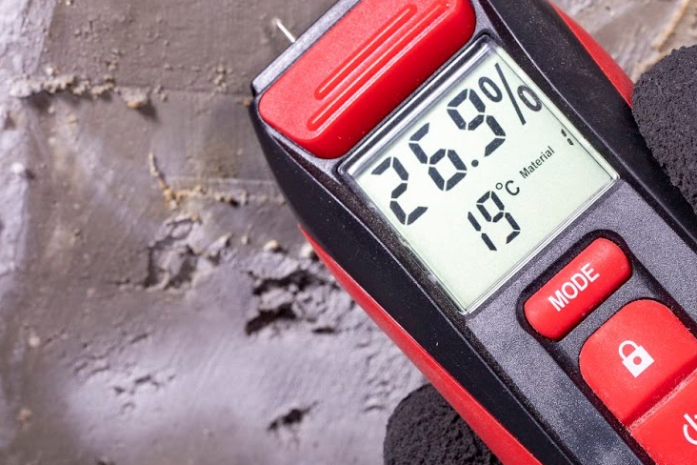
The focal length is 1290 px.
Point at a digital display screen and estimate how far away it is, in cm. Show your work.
Location: (480, 174)
Opposite edges: (400, 235), (562, 113)
Size in the image = √((562 − 400)² + (235 − 113)²) = 203 px
Physical size ≈ 3.0 cm
Depth = focal length × physical size ÷ size in the image = 1290 × 3.0 ÷ 203 = 19.1 cm
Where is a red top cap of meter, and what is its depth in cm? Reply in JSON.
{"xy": [371, 56], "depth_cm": 19.3}
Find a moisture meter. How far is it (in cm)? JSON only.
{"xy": [587, 317], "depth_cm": 18.9}
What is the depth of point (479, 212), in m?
0.19
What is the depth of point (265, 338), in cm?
25.3
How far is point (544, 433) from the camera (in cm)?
19.0
